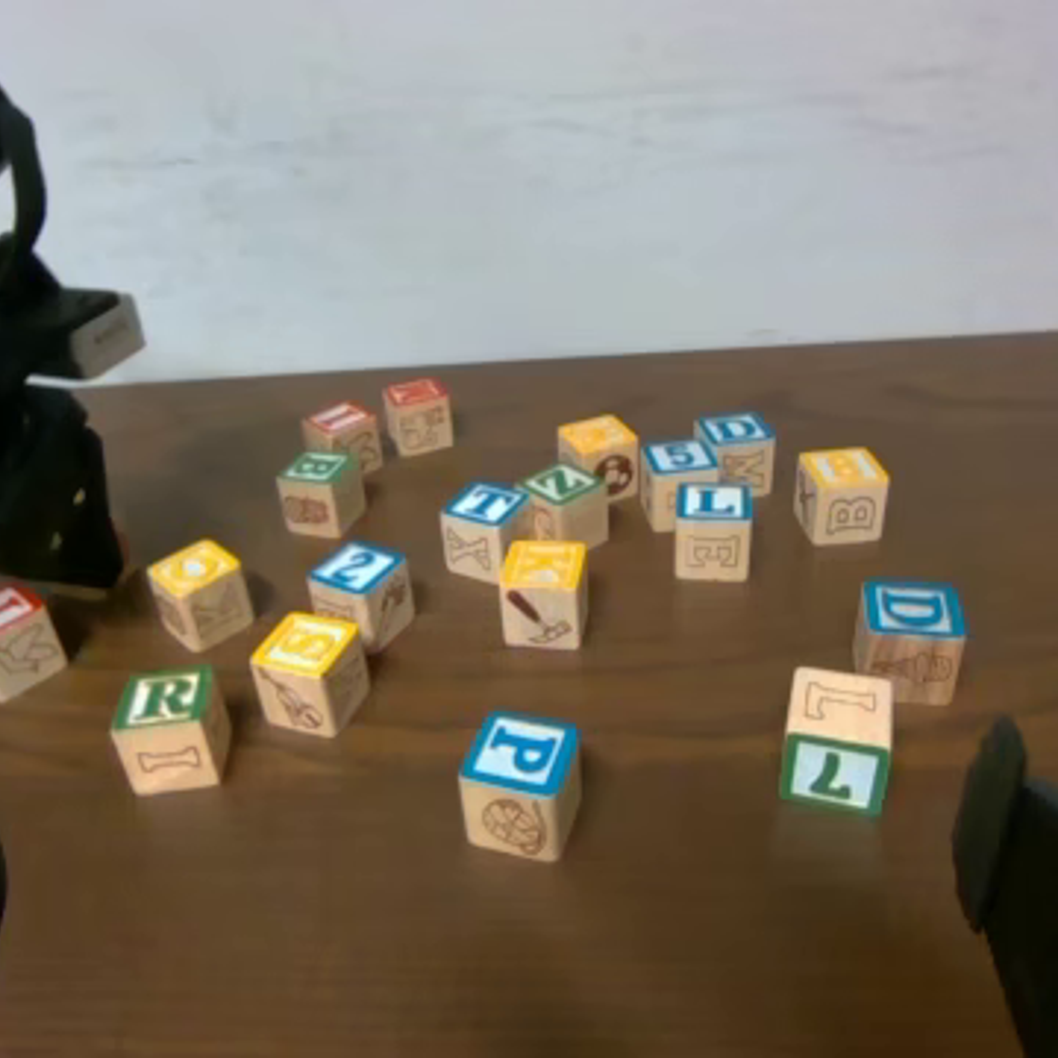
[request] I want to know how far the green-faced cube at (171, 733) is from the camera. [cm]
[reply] About 31.5 centimeters.
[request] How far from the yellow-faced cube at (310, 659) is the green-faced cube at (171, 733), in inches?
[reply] About 2.0 inches.
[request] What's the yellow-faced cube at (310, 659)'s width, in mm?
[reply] About 44 millimeters.
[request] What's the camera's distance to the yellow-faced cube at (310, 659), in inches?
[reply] About 13.1 inches.
